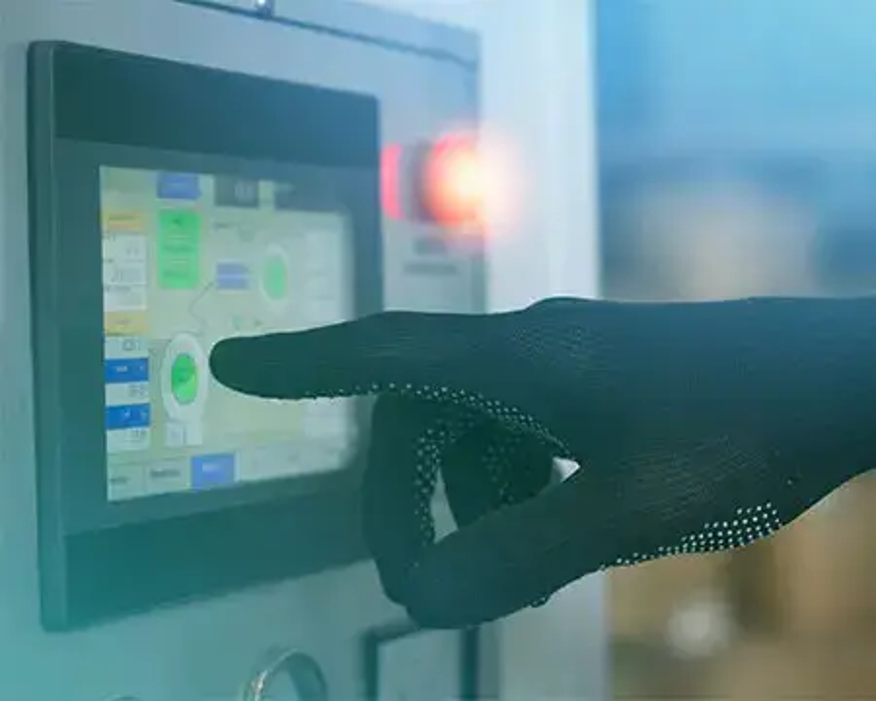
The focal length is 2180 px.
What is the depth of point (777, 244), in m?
0.74
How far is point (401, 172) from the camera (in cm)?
71.9
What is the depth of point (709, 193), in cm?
75.5
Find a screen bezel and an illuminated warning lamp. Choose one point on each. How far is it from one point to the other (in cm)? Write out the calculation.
Screen bezel: pixel (71, 324), depth ≈ 59.9 cm
Illuminated warning lamp: pixel (452, 182), depth ≈ 74.5 cm
Difference in the image plane ≈ 11.7 cm
Depth difference = 74.5 − 59.9 = 14.6 cm
Total distance = √(difference in the image plane² + depth difference²) = √(11.7² + 14.6²) = 18.7 cm
